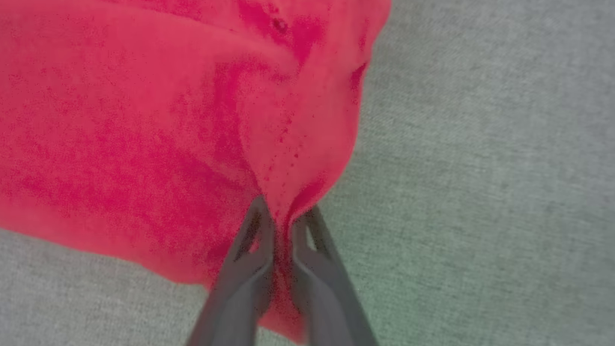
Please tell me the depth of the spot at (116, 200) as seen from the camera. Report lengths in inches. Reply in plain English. Looking through the camera, the spot at (116, 200) is about 4.6 in away.
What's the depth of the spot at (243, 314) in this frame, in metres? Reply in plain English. The z-distance from the camera to the spot at (243, 314) is 0.067 m.
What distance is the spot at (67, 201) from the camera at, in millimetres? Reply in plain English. The spot at (67, 201) is at a depth of 117 mm.
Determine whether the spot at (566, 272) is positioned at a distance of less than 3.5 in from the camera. No
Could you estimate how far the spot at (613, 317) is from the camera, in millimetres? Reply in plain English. From the lens, the spot at (613, 317) is about 137 mm away.
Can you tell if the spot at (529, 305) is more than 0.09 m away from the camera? Yes
